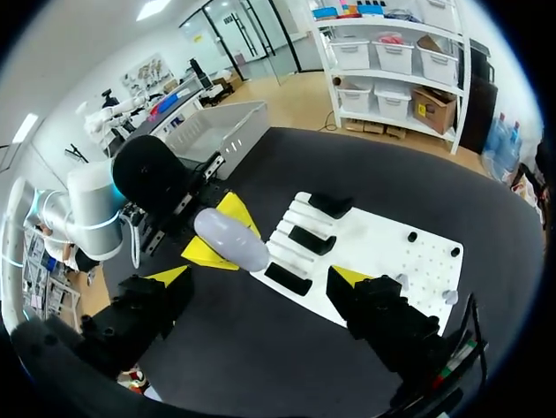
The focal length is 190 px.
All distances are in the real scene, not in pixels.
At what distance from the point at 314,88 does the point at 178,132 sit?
2387mm

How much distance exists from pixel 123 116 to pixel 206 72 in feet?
10.634

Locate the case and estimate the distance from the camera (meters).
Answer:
(232, 239), 0.106 meters

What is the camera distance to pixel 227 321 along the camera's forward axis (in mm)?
232

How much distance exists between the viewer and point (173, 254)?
33.4 cm

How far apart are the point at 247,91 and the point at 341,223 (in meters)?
3.657

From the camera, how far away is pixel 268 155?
0.414m

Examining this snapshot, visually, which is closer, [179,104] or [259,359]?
[259,359]

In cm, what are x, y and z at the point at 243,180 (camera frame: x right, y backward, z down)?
(-7.4, -39.1, -6.0)

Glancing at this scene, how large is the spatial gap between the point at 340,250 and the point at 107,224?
15.08 inches

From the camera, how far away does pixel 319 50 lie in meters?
1.009

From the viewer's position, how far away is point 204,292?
10.58 inches

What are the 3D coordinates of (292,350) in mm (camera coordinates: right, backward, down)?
(22, -186, 179)

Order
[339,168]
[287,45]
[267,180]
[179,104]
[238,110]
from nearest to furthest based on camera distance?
[339,168], [267,180], [238,110], [179,104], [287,45]

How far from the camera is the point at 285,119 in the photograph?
6.364 ft

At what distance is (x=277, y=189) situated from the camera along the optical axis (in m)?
0.345

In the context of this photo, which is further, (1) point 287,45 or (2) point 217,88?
(2) point 217,88

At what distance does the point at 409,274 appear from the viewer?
186mm
